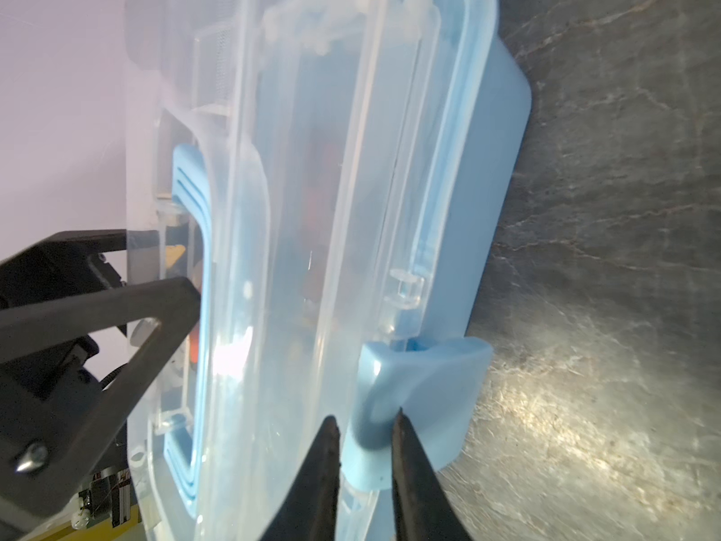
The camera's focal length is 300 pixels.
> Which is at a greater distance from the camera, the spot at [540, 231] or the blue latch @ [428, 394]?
spot at [540, 231]
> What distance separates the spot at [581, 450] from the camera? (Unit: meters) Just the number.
0.133
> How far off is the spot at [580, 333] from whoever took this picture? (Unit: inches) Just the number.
5.1
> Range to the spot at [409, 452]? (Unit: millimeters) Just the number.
79
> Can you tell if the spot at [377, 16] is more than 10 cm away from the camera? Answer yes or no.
no
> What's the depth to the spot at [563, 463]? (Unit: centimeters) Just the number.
13.8
